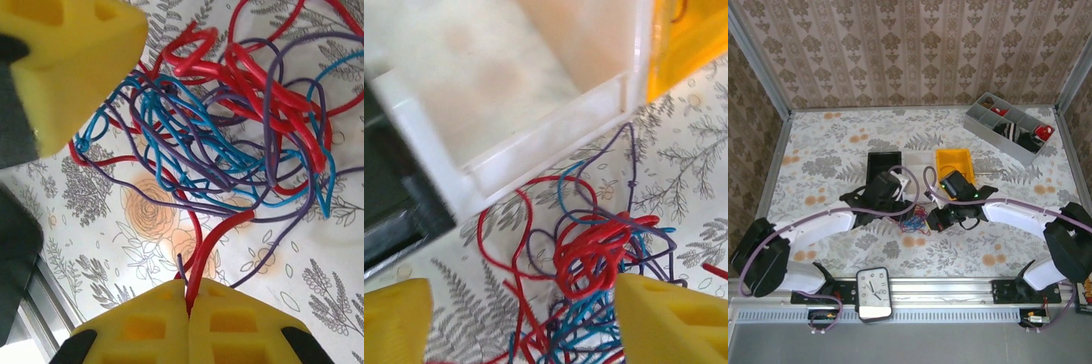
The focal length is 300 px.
In this image, how far are the gripper's fingertips from the white bin at x=497, y=91? (in centimeters)

13.0 centimeters from the fingertips.

